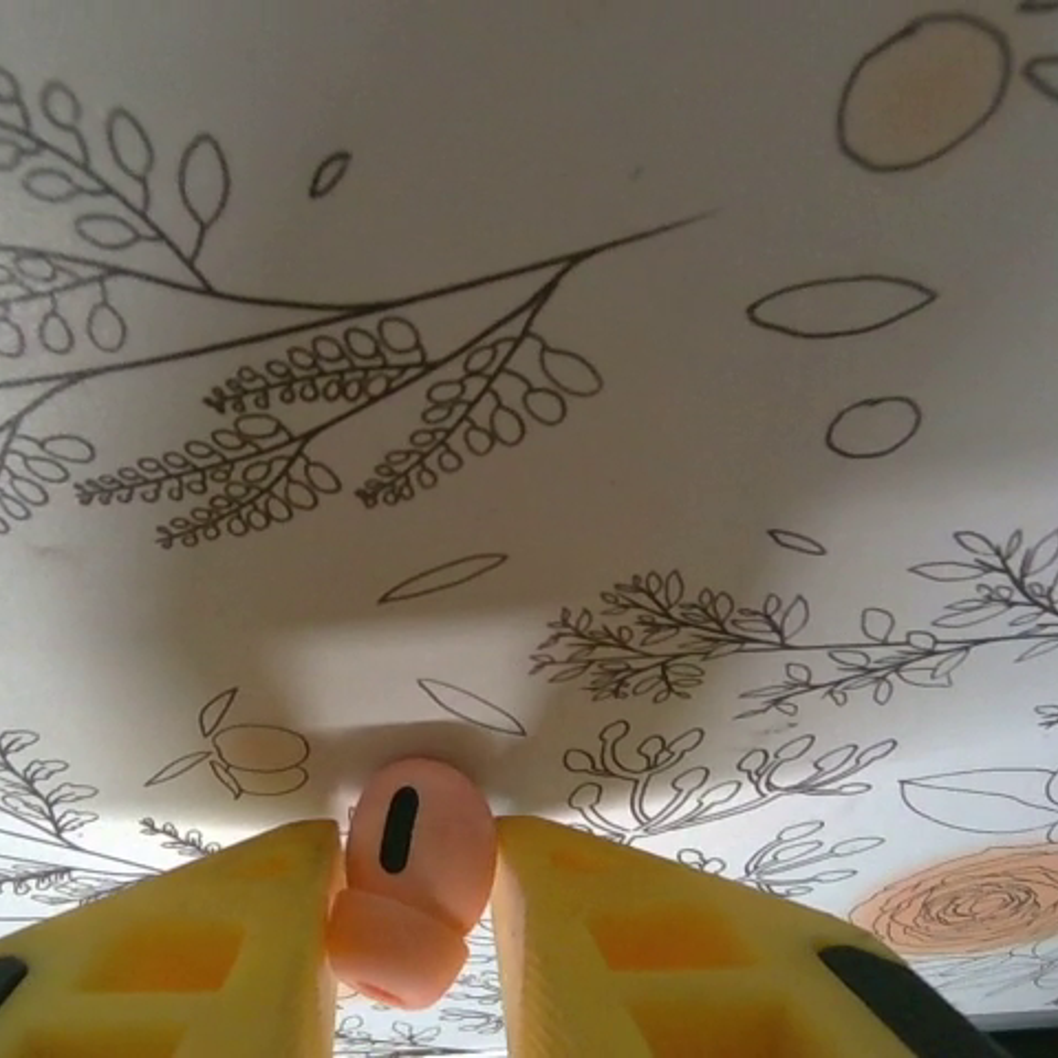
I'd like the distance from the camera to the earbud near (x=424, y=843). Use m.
It's 0.081 m away.

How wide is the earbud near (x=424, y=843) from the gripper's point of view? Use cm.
Probably around 1.4 cm.

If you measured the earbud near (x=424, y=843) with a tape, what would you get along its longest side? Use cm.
Approximately 2.2 cm.

